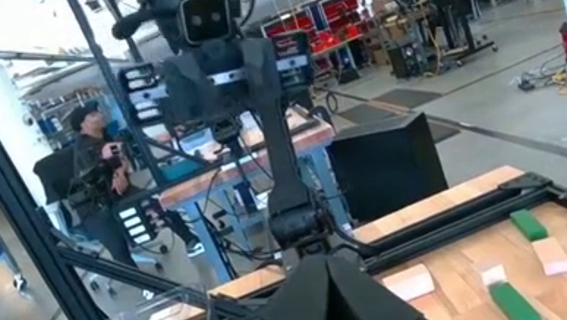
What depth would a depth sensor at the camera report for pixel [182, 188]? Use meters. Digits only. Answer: 1.99
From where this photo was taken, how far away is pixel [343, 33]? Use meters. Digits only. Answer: 5.56
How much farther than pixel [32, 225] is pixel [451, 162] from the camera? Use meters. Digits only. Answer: 2.64
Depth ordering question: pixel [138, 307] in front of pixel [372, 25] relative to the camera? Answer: Yes
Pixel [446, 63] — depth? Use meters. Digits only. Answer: 5.76
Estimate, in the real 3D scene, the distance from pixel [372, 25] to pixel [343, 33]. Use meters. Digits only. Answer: 0.35
